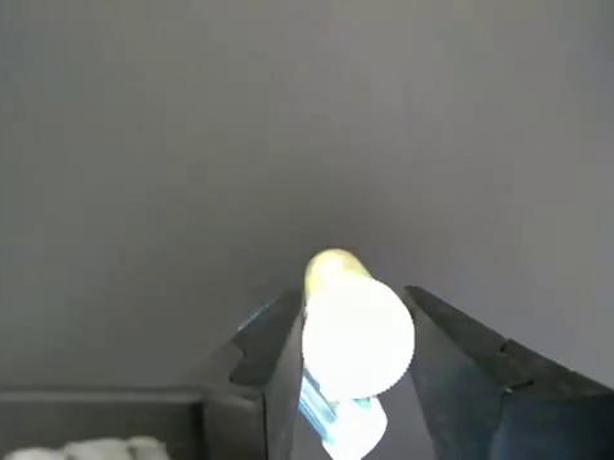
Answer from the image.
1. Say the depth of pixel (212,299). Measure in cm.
17 cm or so.
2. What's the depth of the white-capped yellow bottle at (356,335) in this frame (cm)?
The camera is 9 cm from the white-capped yellow bottle at (356,335).
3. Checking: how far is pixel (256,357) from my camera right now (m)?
Depth: 0.07 m.
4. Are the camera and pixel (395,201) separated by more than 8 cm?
yes
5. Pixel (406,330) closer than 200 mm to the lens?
yes
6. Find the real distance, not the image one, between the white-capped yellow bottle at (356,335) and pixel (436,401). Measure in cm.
Straight line: 2 cm.
